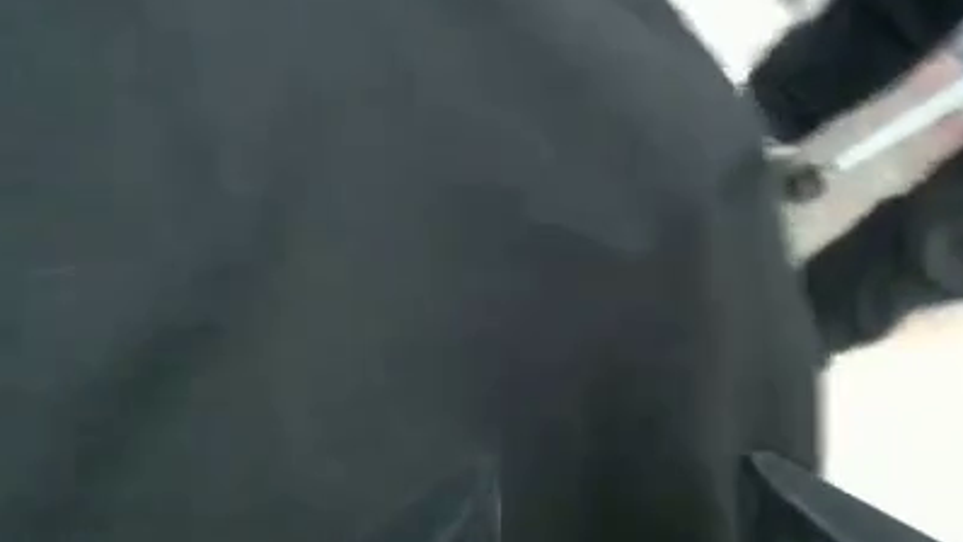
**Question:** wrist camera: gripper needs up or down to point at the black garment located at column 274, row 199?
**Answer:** up

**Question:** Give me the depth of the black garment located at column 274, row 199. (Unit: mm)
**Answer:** 142 millimeters

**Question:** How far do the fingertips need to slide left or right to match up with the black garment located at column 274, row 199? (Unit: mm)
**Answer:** left by 60 millimeters

